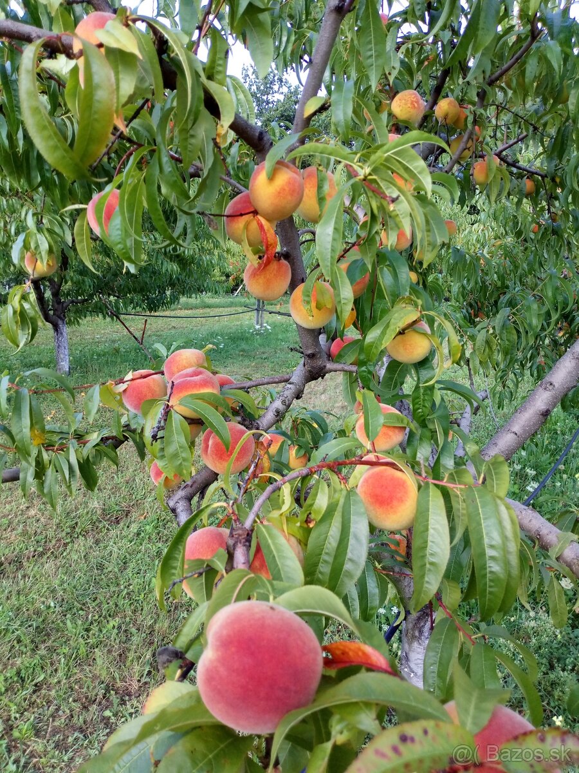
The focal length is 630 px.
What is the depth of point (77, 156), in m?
0.512
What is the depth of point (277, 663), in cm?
41.9
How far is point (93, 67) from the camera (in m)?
0.486
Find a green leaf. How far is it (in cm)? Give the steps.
Position in the image: (43, 120)
Opposite edges: (24, 49), (69, 178)
Size in pixels = √((69 − 24)² + (178 − 49)²) = 137 px
Real size ≈ 11.0 cm
Distance = focal length × real size ÷ size in pixels = 630 × 11.0 ÷ 137 = 50.6 cm
